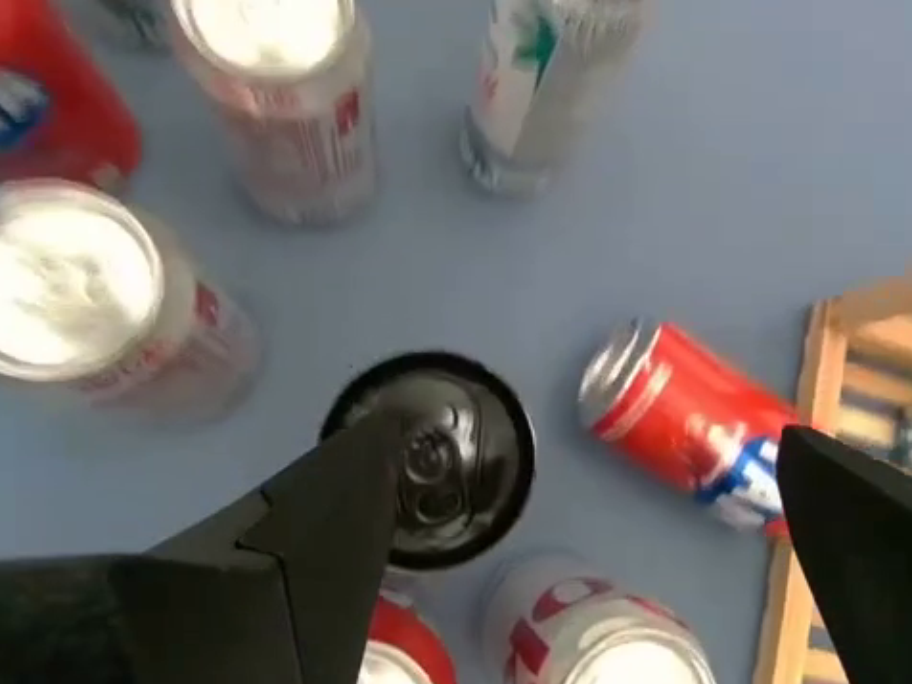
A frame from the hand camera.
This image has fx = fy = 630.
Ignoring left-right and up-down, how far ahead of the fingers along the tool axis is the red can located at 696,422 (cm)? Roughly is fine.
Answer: About 16 cm, forward only.
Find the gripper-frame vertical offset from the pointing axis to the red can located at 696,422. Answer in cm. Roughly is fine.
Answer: It's 8 cm down.
